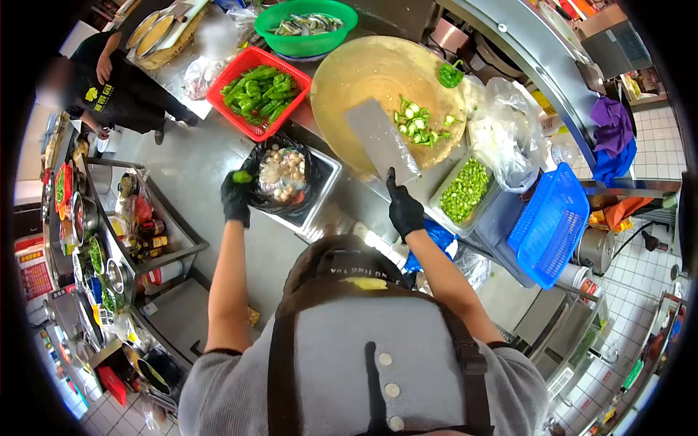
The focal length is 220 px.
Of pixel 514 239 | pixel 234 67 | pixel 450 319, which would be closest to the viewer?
pixel 450 319

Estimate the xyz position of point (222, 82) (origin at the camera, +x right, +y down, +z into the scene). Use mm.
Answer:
(-429, -453, 519)

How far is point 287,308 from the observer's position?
23.4cm

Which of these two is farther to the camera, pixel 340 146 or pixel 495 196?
pixel 495 196

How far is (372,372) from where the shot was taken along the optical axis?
0.509 ft

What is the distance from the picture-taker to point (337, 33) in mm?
522

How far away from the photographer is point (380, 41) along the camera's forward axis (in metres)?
0.51

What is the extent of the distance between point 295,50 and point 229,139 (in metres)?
1.10

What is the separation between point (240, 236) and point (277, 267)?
121.8 cm

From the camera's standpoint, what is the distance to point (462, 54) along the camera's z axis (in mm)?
688

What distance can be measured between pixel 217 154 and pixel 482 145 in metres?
1.62

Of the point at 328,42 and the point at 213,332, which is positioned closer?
the point at 213,332

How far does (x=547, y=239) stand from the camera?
0.68m

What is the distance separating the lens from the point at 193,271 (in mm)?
1303

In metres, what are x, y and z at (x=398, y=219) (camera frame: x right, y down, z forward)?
(0.093, -0.009, 0.478)

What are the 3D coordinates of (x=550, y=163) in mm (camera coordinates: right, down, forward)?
(1013, -311, 803)

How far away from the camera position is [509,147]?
541 millimetres

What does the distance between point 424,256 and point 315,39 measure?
710mm

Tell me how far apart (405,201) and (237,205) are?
36.6 centimetres

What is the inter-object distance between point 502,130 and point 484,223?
31.4cm

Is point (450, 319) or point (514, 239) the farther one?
point (514, 239)

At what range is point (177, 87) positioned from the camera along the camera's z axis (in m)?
0.54

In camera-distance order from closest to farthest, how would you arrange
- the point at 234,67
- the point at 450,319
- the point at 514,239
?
the point at 450,319 → the point at 234,67 → the point at 514,239
